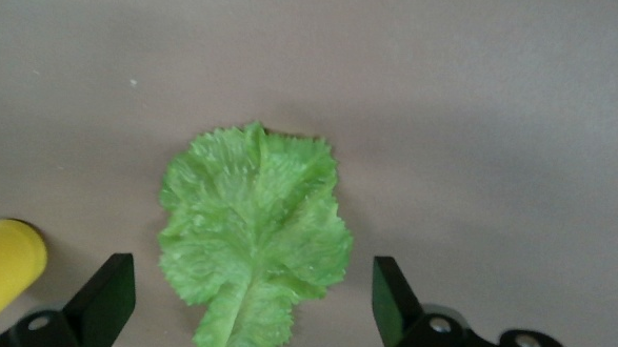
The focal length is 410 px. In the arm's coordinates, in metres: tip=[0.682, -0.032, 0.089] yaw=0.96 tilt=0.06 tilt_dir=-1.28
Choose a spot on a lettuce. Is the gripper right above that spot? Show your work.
Lettuce: at (256, 241)
Going straight down, the gripper lands at: (268, 197)
Error right in the image ≈ -0.008 m
Error up in the image ≈ -0.027 m
Image right, in the arm's axes = (cos(yaw), sin(yaw)) = (cos(0.96), sin(0.96)) = (0.574, 0.819)
Image up, in the arm's axes = (-sin(yaw), cos(yaw)) = (-0.819, 0.574)
Move = error right * image right + error up * image up = -0.008 * (0.574, 0.819) + (-0.027) * (-0.819, 0.574) = (0.018, -0.022) m
Goal = tip + move = (0.682, -0.032) + (0.018, -0.022) = (0.700, -0.054) m
Length of the move = sqrt(0.018^2 + (-0.022)^2) = 0.028 m
Lined up (within 0.02 m)? 0.028 >= 0.02, so no
